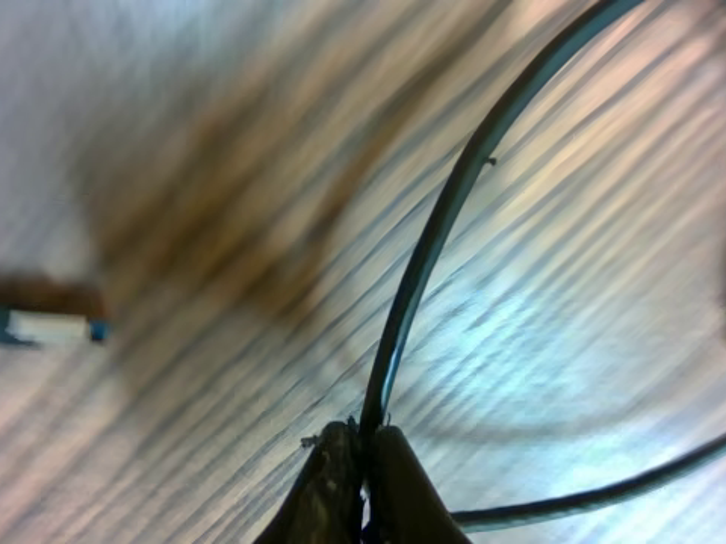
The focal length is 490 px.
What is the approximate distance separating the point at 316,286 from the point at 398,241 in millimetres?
21

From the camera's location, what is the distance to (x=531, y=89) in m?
0.102

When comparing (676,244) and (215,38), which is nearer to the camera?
(215,38)

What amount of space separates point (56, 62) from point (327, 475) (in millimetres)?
85

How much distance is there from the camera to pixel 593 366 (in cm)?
13.2

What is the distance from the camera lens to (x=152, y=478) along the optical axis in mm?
121

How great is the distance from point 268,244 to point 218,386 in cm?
3.7

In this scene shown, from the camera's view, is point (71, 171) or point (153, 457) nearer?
point (71, 171)

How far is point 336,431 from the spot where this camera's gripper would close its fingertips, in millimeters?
12

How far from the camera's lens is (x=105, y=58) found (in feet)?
0.291

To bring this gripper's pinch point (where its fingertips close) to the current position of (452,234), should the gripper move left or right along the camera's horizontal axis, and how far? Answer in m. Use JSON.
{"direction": "right", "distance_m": 0.018}

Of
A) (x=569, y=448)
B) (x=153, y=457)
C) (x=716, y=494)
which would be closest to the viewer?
(x=153, y=457)

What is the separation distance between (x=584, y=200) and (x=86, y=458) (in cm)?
13.2

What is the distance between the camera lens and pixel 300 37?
0.304 feet

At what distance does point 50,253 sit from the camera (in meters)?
0.099

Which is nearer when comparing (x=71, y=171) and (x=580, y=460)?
(x=71, y=171)

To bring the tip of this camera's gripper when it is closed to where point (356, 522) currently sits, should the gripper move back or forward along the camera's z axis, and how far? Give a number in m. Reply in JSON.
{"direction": "back", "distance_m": 0.033}

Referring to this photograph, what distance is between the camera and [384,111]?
100 mm

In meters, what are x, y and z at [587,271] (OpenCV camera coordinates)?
(0.056, 0.000, 0.121)

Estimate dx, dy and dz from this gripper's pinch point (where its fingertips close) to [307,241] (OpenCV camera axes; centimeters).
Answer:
(-1.4, -4.1, 1.1)

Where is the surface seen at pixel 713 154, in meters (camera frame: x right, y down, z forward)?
(0.085, -0.029, 0.116)

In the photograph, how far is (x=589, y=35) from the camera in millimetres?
100

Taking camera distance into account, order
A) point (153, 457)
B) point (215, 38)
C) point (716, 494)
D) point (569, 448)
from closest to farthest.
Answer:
point (215, 38)
point (153, 457)
point (569, 448)
point (716, 494)

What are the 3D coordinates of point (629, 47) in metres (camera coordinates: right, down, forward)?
(0.058, -0.049, 0.103)

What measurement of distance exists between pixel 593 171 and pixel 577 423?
7.2 centimetres

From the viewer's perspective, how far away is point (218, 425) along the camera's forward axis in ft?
0.391

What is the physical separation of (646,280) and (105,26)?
0.134 meters
